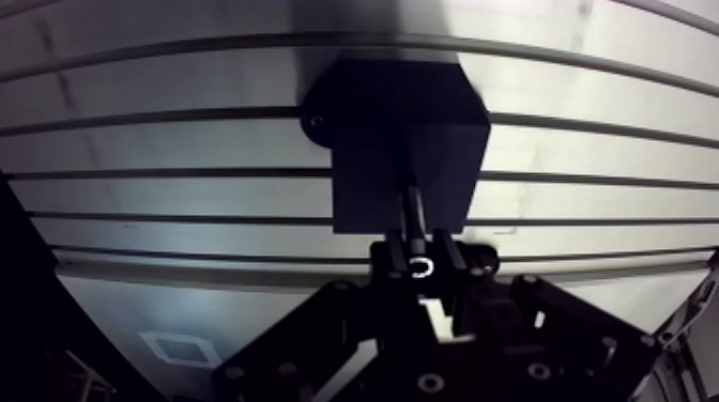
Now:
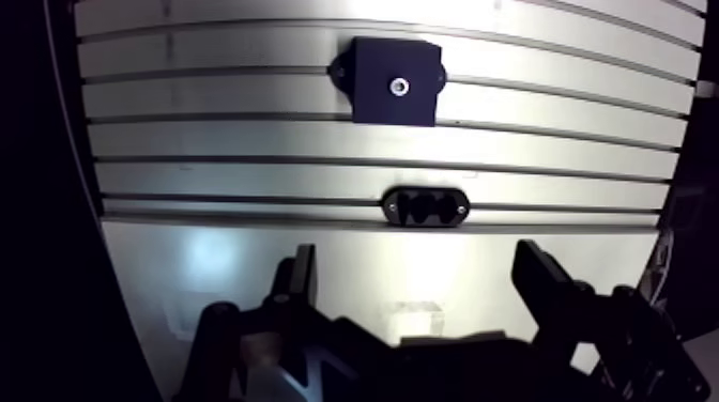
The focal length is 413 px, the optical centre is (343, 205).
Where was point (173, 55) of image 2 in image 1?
[74, 101]
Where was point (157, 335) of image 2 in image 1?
[146, 358]
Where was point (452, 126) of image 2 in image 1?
[491, 179]
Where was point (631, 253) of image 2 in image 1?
[673, 289]
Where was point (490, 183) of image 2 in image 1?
[528, 237]
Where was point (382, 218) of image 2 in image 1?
hidden
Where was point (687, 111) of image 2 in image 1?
out of view
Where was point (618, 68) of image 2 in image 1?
out of view
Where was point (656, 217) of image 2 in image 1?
[711, 253]
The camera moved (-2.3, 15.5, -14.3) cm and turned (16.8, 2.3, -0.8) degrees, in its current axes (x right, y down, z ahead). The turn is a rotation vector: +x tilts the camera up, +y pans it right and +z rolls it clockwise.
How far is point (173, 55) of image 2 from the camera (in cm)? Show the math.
Match in image 1: (74, 101)
Lens distortion: too large to triangulate
Depth ≈ 39.1 cm
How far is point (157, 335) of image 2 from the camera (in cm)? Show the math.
Match in image 1: (146, 358)
Lens distortion: too large to triangulate
Depth ≈ 55.4 cm
